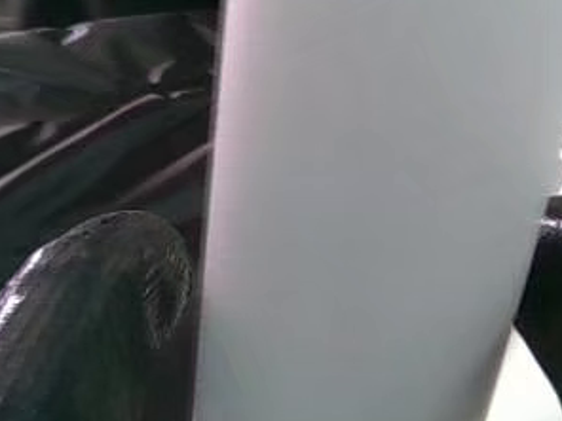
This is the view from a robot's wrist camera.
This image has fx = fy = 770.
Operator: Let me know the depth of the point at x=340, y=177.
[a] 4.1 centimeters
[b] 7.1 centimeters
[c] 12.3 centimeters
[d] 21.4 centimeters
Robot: [b]
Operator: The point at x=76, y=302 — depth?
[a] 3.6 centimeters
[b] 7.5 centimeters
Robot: [b]
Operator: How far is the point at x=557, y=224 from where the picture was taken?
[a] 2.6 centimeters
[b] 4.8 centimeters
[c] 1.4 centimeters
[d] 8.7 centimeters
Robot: [d]
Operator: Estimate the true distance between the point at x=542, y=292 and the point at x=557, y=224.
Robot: 0.9 centimeters
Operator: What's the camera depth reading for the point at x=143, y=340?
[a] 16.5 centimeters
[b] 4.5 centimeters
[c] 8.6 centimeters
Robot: [c]
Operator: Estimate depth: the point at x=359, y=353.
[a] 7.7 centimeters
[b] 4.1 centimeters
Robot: [a]
